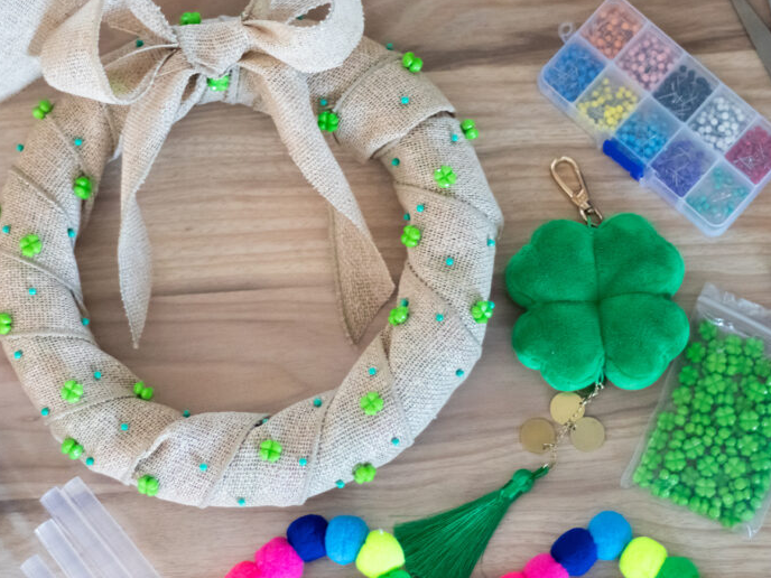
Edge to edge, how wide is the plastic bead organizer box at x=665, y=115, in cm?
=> That'd be about 7.2 cm.
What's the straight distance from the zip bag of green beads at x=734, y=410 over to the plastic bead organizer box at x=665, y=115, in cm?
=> About 16.7 cm.
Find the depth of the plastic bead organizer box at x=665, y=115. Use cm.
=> 86.1 cm or so.
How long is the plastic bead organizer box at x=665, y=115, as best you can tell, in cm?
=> About 13.6 cm.
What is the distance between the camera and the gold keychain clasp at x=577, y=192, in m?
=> Somewhere near 0.866 m.
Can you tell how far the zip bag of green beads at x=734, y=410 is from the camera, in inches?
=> It's roughly 33.1 in from the lens.
